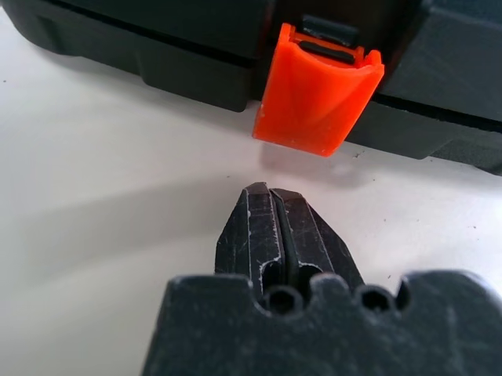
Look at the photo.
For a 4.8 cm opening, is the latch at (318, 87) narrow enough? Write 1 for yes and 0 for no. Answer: 1
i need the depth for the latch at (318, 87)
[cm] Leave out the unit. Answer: 7.7
